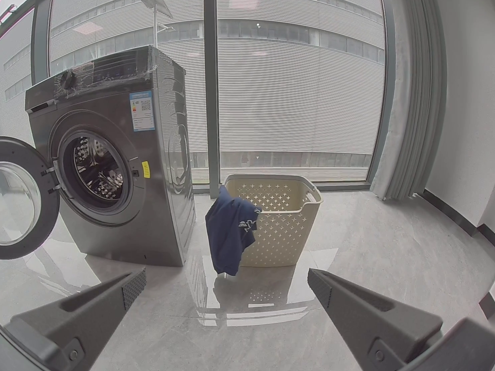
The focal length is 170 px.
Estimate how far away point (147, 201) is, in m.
0.562
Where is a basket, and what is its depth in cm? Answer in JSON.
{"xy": [283, 220], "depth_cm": 59.7}
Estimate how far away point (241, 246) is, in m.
0.588
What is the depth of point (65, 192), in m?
0.574
